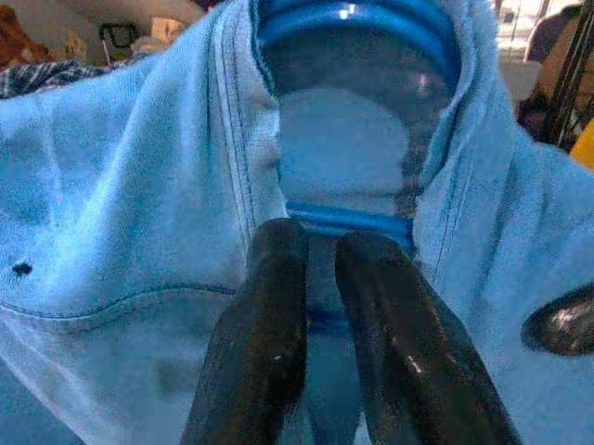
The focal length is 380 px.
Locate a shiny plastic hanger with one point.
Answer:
(360, 16)

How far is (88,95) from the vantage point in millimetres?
108

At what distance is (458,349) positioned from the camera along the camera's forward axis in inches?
2.37

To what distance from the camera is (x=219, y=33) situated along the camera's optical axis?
0.302 feet

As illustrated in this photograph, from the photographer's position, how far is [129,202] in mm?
109

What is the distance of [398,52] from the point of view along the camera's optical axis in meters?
0.093

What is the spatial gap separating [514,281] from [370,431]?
0.233 feet

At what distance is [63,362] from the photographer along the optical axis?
0.123m

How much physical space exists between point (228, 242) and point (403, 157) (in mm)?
56

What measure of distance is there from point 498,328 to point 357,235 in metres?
0.064

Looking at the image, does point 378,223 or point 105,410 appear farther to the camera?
point 105,410

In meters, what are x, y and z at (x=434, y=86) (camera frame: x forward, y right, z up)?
(0.095, 0.035, 0.035)

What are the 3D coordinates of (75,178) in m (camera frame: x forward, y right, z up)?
(0.115, -0.069, 0.014)

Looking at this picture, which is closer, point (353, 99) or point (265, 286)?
point (265, 286)

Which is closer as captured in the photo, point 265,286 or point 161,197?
point 265,286

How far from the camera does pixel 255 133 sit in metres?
0.104

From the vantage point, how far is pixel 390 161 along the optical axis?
4.18 inches
